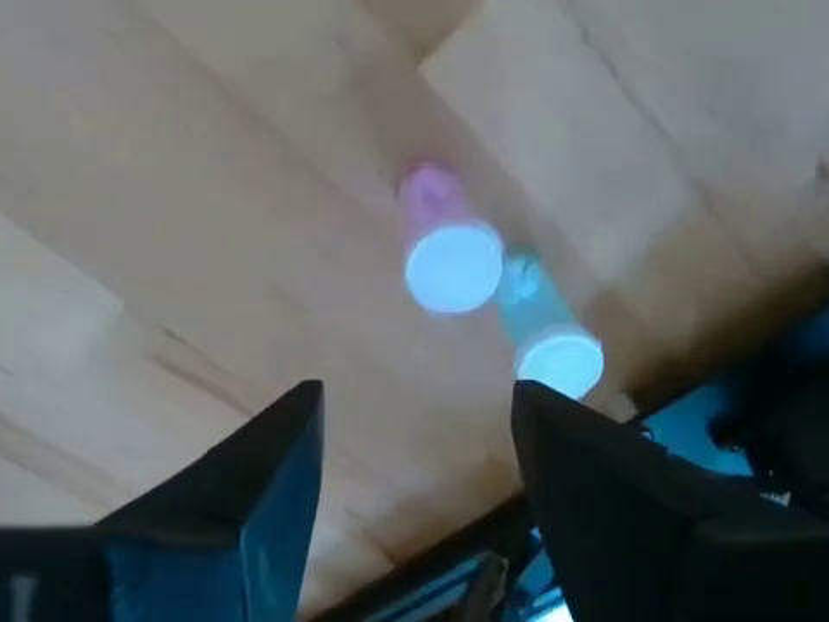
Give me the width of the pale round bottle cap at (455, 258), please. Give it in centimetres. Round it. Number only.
3
